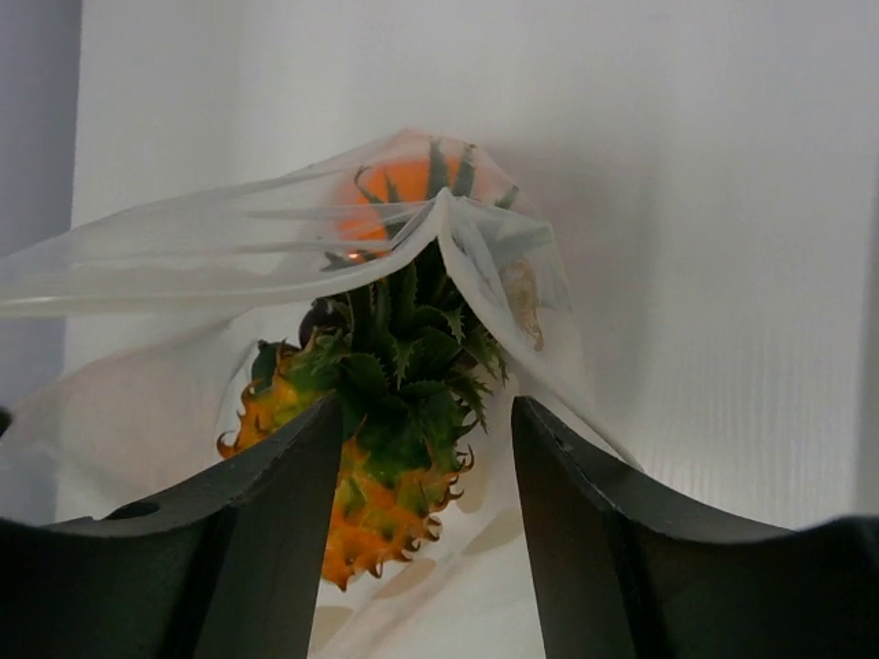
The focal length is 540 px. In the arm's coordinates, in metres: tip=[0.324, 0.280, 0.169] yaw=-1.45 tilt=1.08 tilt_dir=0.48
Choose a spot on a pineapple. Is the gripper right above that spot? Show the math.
Pineapple: at (371, 426)
Going straight down, the gripper lands at: (585, 399)
Error right in the image ≈ -0.048 m
Error up in the image ≈ -0.010 m
Image right, in the arm's axes = (cos(yaw), sin(yaw)) = (cos(-1.45), sin(-1.45)) = (0.121, -0.993)
Image up, in the arm's axes = (-sin(yaw), cos(yaw)) = (0.993, 0.121)
Move = error right · image right + error up · image up = -0.048 · (0.121, -0.993) + (-0.010) · (0.993, 0.121) = (-0.016, 0.046) m
Goal = tip + move = (0.324, 0.280) + (-0.016, 0.046) = (0.308, 0.326) m
Length of the move = √((-0.016)² + 0.046²) = 0.049 m
Lined up (within 0.02 m)? 0.049 ≥ 0.02, so no
